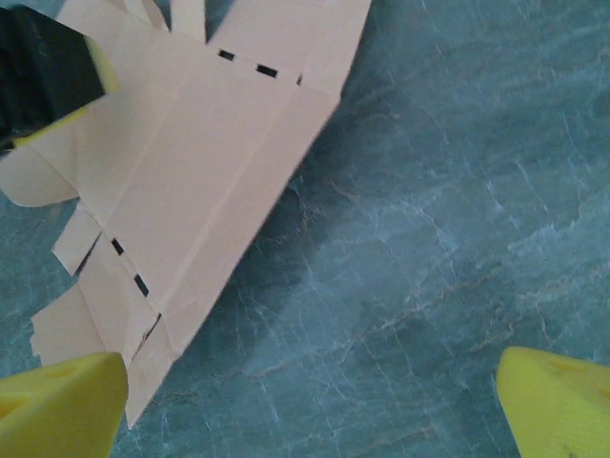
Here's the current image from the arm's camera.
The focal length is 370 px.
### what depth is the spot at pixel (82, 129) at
roughly 29.1 cm

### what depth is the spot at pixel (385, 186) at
roughly 18.9 cm

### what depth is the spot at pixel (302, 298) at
roughly 19.9 cm

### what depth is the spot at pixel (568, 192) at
roughly 15.7 cm

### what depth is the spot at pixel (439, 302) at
roughly 17.1 cm

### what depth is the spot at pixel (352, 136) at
roughly 20.1 cm

